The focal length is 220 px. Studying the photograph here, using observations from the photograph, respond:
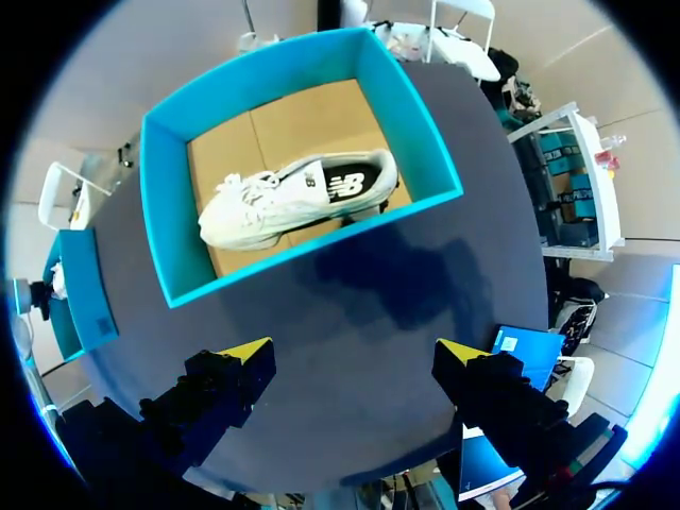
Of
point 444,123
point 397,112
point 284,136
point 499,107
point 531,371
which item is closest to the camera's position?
point 397,112

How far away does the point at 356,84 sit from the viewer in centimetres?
33.0

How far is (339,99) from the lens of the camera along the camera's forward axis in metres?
0.330

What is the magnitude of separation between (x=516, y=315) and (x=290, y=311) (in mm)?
486

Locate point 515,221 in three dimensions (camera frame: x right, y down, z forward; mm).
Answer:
(352, -87, 394)

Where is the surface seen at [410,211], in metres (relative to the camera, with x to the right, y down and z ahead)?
(0.057, -0.050, 0.220)

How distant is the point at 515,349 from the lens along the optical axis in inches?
15.42

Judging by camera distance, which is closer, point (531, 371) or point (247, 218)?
point (247, 218)

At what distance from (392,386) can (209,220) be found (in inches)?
16.69

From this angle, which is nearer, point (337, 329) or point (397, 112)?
point (397, 112)

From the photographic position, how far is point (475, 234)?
0.381 metres

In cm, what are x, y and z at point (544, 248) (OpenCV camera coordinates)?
(117.9, -8.2, 102.3)

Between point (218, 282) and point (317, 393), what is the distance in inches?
11.45

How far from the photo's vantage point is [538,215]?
103.4 centimetres

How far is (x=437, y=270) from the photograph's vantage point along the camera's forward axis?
0.376 m

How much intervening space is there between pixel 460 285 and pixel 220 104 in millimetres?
538

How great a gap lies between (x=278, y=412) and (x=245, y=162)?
47.9 centimetres

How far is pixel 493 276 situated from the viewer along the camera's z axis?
39.2 centimetres

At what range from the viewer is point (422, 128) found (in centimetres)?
23.3

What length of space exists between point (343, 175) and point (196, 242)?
0.834 ft

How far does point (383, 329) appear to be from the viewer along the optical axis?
1.217 ft

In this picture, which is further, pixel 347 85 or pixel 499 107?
pixel 499 107

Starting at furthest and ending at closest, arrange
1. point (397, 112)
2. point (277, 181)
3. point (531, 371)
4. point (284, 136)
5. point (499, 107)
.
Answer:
point (499, 107) > point (531, 371) > point (284, 136) > point (397, 112) > point (277, 181)
